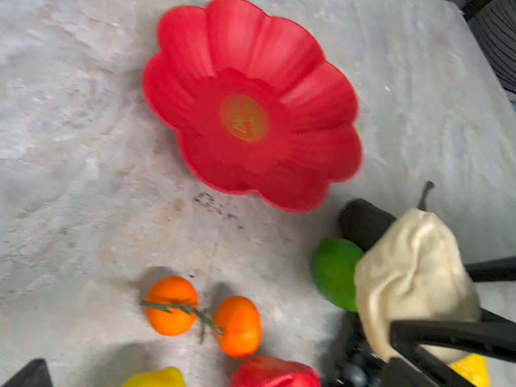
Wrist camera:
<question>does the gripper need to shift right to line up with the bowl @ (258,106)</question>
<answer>Yes</answer>
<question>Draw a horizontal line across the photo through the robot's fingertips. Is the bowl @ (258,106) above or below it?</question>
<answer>Above</answer>
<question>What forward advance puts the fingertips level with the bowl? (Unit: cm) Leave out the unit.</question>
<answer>34.8</answer>
